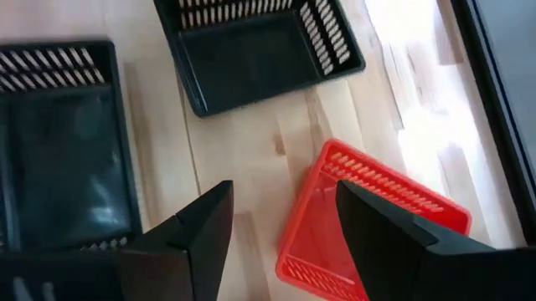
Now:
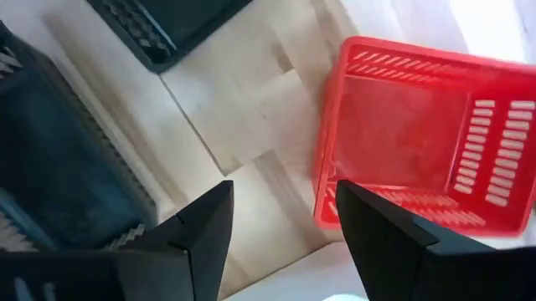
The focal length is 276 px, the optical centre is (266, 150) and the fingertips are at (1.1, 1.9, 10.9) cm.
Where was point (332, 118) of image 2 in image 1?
[303, 203]
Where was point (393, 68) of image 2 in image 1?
[356, 174]
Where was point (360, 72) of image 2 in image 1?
[332, 171]
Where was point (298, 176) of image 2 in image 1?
[266, 242]
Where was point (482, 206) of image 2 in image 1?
out of view
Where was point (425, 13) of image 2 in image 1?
[382, 147]
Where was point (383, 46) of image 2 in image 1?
[353, 152]
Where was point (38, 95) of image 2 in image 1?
[96, 104]
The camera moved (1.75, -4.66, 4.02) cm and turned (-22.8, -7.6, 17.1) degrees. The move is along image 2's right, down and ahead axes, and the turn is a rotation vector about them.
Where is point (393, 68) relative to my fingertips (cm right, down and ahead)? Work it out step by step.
Same point in image 1: (356, 174)
Lens distortion: small
With the camera's turn undone = (356, 174) rotated by (22.8, 7.6, -17.1) degrees = (392, 23)
Shift in y = 23 − 68 = -45 px
Pixels from centre = 23 − 150 = -127 px
Depth = (focal length × move down − pixels from centre × move ahead) / shift = (276 × (-4.66) − (-127) × 4.02) / (-45) = (-1286.16 − (-510.54)) / (-45) = -775.62 / (-45) = 17.2 cm
Right of the camera = (x − centre x) × depth / focal length = (393 − 266) × 17.2 / 276 = 7.9 cm
Down from the camera = (y − centre y) × depth / focal length = (68 − 150) × 17.2 / 276 = -5.1 cm
From the fingertips = (right, down, depth) − fingertips = (7.9, -5.1, 17.2) − (1.1, 1.9, 10.9) = (6.8, -7.0, 6.3) cm
Would closing now pinch that exact spot? no
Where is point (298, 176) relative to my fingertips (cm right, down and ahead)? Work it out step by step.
Same point in image 1: (266, 242)
Lens distortion: small
With the camera's turn undone = (266, 242) rotated by (22.8, 7.6, -17.1) degrees = (312, 121)
Shift in y = 121 − 176 = -55 px
Pixels from centre = 121 − 150 = -29 px
Depth = (focal length × move down − pixels from centre × move ahead) / shift = (276 × (-4.66) − (-29) × 4.02) / (-55) = (-1286.16 − (-116.58)) / (-55) = -1169.58 / (-55) = 21.3 cm
Right of the camera = (x − centre x) × depth / focal length = (298 − 266) × 21.3 / 276 = 2.5 cm
Down from the camera = (y − centre y) × depth / focal length = (176 − 150) × 21.3 / 276 = 2.0 cm
From the fingertips = (right, down, depth) − fingertips = (2.5, 2.0, 21.3) − (1.1, 1.9, 10.9) = (1.4, 0.1, 10.4) cm
Would closing now pinch that exact spot? no
